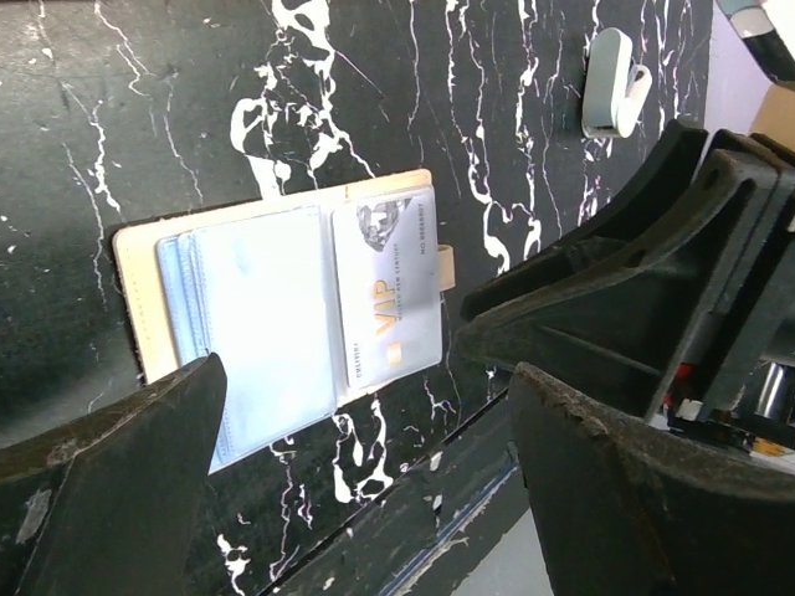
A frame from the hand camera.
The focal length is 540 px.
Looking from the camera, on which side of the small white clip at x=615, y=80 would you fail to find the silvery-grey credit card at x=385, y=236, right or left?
right

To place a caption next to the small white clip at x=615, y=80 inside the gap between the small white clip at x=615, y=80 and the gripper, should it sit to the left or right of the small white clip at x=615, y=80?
left

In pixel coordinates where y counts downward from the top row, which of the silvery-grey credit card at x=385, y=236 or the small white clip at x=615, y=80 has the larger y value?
the silvery-grey credit card

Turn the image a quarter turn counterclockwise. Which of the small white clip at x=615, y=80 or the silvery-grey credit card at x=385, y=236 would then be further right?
the silvery-grey credit card

